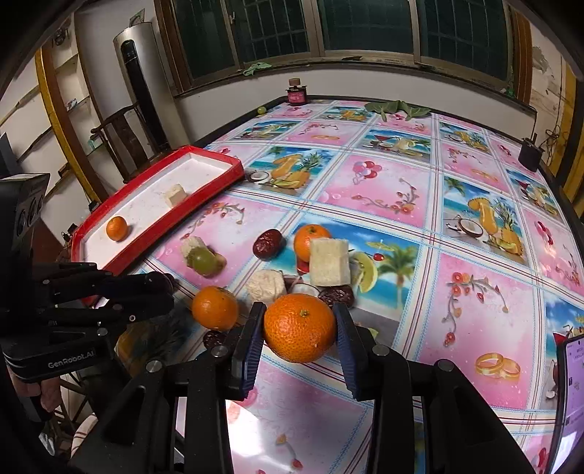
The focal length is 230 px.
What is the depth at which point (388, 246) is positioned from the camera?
199 mm

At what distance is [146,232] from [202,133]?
2021 mm

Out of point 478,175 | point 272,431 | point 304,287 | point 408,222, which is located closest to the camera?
point 272,431

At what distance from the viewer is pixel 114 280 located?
0.13m

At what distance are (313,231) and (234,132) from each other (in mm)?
448

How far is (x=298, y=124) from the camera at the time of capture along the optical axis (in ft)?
1.49

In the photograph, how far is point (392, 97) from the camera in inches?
38.93

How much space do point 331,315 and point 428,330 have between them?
0.309 ft

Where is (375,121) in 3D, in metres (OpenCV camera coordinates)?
(0.174, -0.294, 0.426)

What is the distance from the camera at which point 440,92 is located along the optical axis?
81.9 centimetres

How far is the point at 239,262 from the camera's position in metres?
0.21

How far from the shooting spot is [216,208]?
0.28 meters

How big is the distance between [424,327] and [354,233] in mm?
112

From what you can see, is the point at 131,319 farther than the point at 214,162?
No

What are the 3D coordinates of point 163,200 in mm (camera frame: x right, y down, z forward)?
(-216, -82, 309)

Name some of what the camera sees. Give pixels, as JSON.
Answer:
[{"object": "phone", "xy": [569, 394]}]

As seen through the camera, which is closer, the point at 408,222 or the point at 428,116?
the point at 408,222

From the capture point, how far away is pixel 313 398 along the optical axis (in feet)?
0.41
